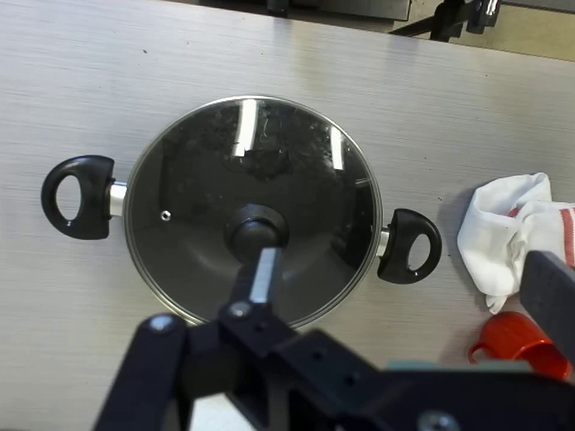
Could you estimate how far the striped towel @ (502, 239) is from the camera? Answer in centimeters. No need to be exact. 52
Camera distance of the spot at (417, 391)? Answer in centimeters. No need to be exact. 8
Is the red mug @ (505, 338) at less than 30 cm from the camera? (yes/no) no
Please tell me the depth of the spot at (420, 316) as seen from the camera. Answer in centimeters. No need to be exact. 61
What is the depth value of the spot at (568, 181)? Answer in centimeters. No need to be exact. 55
